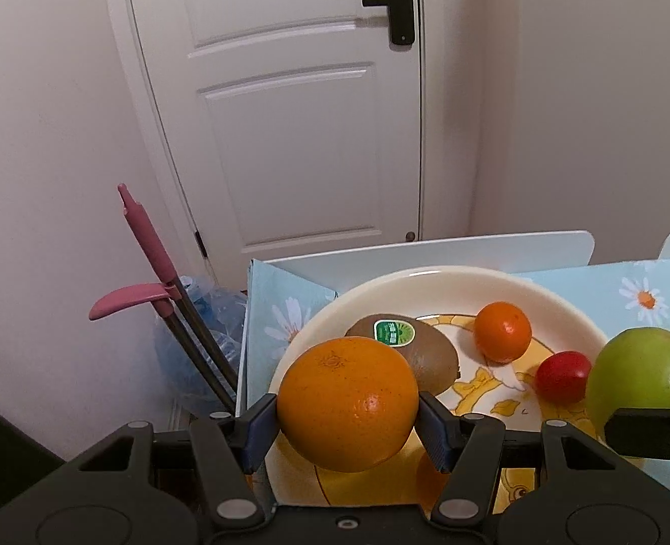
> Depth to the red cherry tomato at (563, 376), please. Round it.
0.17 m
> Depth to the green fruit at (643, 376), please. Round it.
0.10 m
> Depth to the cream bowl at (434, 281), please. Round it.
0.24 m
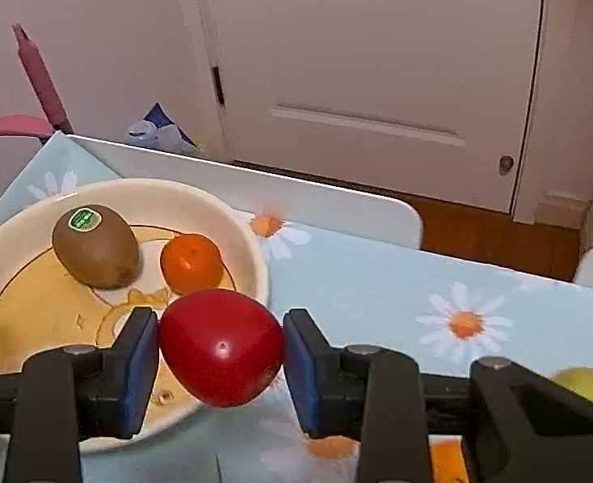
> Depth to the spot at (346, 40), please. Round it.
1.28 m
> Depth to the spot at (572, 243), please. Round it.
1.38 m
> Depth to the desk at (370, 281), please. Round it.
0.37 m
